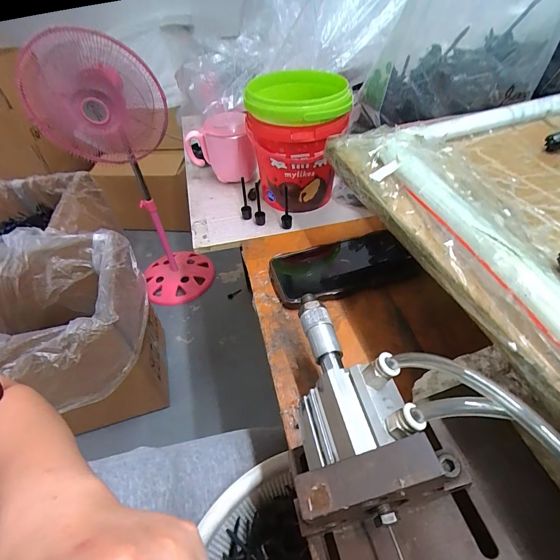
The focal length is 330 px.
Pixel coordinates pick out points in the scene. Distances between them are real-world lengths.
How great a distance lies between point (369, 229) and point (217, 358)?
2.788 ft

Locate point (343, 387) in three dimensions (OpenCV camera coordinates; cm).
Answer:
(3.8, 6.4, 20.1)

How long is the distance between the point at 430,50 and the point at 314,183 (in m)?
0.221

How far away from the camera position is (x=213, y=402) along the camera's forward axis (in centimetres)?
104.6

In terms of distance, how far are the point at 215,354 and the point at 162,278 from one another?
426 mm

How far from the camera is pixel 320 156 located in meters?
0.426

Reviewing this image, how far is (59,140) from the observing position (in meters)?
0.951

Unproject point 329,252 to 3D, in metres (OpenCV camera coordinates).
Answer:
(0.082, -0.046, 0.554)

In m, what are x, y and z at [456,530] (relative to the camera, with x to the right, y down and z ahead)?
(0.101, 0.143, 0.191)

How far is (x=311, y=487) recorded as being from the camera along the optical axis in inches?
6.56

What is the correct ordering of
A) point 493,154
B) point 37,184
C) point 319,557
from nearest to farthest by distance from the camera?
point 319,557 → point 493,154 → point 37,184

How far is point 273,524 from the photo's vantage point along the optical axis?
1.344ft

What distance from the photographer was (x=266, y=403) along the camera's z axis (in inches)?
40.64

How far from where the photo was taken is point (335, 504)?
6.26 inches

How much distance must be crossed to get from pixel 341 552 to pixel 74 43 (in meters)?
1.061

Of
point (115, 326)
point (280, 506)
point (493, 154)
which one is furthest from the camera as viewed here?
point (115, 326)

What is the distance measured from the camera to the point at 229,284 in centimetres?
139.3

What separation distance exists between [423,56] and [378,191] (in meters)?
0.289

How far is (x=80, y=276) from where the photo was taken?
2.905 ft

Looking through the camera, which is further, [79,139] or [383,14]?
[79,139]

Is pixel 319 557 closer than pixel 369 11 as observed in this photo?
Yes

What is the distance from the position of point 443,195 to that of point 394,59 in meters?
0.278
